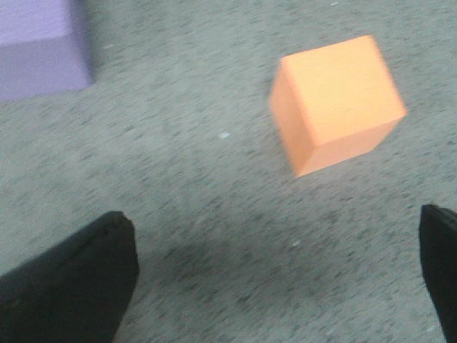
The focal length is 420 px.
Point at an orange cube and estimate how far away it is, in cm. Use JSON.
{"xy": [336, 103], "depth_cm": 24.6}
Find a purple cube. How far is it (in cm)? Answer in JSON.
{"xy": [45, 59], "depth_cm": 25.1}
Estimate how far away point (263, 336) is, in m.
0.251
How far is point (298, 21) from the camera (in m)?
0.340
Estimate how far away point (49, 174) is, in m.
0.267
